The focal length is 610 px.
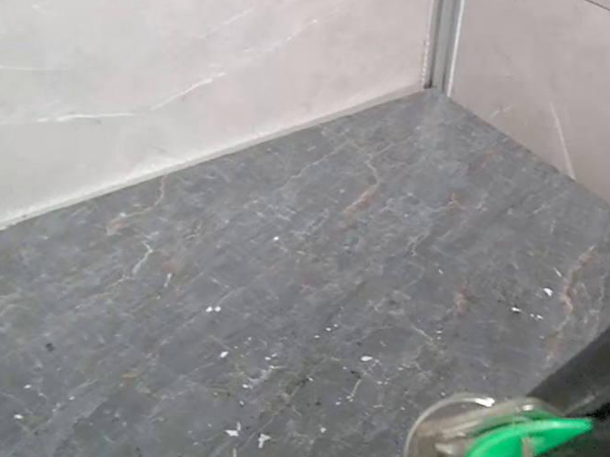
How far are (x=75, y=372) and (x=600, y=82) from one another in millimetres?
657

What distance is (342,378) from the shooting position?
1.713 ft

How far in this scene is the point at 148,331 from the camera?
0.57 metres

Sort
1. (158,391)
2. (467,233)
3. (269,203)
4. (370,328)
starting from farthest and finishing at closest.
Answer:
1. (269,203)
2. (467,233)
3. (370,328)
4. (158,391)

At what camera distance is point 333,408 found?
50.0 cm

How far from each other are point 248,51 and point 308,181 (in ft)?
0.53

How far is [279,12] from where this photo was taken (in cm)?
76.4

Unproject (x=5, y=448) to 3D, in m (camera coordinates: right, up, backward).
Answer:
(-0.212, -0.152, -0.491)

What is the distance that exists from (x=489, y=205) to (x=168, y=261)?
359 mm

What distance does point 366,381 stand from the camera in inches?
20.43

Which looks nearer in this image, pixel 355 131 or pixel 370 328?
pixel 370 328

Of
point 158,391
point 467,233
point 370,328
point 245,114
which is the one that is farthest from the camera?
point 245,114

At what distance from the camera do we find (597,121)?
2.465ft

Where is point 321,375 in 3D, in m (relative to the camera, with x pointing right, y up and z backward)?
(0.018, -0.118, -0.525)

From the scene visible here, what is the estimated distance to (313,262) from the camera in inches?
24.95

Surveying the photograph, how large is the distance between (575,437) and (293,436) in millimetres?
425

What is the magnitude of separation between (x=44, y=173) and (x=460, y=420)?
0.68 metres

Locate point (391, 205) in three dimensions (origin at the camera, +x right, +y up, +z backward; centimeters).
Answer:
(10.4, 2.5, -70.2)

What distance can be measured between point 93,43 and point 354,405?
16.83 inches

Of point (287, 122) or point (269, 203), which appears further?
point (287, 122)

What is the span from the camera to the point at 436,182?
73.9cm

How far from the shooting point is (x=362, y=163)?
30.17 inches

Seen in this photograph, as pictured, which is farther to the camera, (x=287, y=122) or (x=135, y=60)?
(x=287, y=122)
